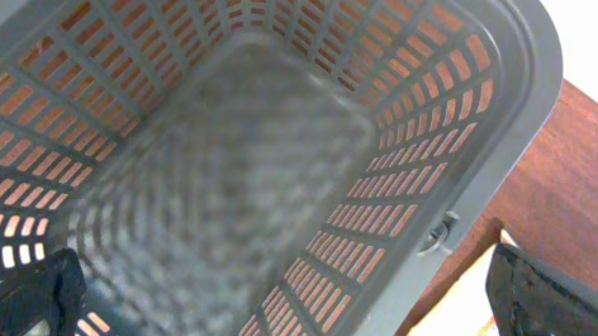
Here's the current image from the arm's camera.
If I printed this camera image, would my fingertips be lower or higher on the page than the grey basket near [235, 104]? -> lower
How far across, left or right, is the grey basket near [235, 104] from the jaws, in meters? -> 0.065 meters to the left
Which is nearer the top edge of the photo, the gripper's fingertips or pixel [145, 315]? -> the gripper's fingertips
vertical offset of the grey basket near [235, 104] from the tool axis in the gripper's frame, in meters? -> 0.123 meters down
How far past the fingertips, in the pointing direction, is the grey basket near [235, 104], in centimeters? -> 38.0 centimeters
